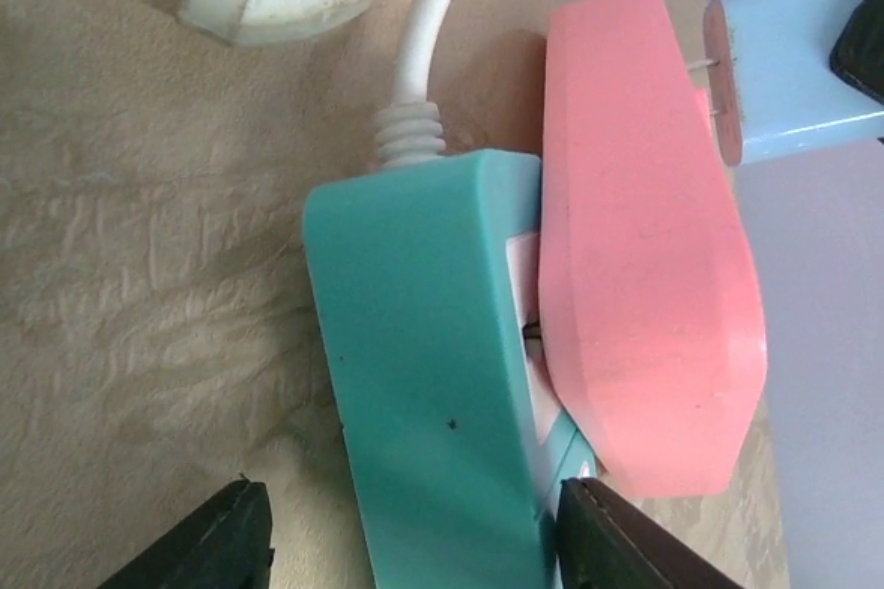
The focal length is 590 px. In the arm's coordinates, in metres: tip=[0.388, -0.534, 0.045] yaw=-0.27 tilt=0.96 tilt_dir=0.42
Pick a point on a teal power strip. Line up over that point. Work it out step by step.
Teal power strip: at (457, 466)
Going straight down, the gripper lands at: (413, 511)
Offset right in the image ≈ 0.000 m
Offset up in the image ≈ 0.008 m
Image right, in the arm's axes = (cos(yaw), sin(yaw)) = (cos(-0.27), sin(-0.27)) = (0.964, -0.267)
Image up, in the arm's axes = (-sin(yaw), cos(yaw)) = (0.267, 0.964)
Move = offset right * image right + offset up * image up = 0.000 * (0.964, -0.267) + 0.008 * (0.267, 0.964) = (0.002, 0.008) m
Goal = tip + move = (0.388, -0.534) + (0.002, 0.008) = (0.390, -0.526) m
Distance to move = sqrt(0.002^2 + 0.008^2) = 0.008 m
Lined up already (within 0.02 m)? 0.008 < 0.02, so yes
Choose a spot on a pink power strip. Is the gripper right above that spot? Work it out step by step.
Pink power strip: at (651, 316)
Going straight down, the gripper lands at: (413, 511)
Offset right in the image ≈ 0.015 m
Offset up in the image ≈ 0.030 m
Image right, in the arm's axes = (cos(yaw), sin(yaw)) = (cos(-0.27), sin(-0.27)) = (0.964, -0.267)
Image up, in the arm's axes = (-sin(yaw), cos(yaw)) = (0.267, 0.964)
Move = offset right * image right + offset up * image up = 0.015 * (0.964, -0.267) + 0.030 * (0.267, 0.964) = (0.022, 0.025) m
Goal = tip + move = (0.388, -0.534) + (0.022, 0.025) = (0.410, -0.509) m
Distance to move = sqrt(0.022^2 + 0.025^2) = 0.033 m
Lined up (within 0.02 m)? 0.033 >= 0.02, so no
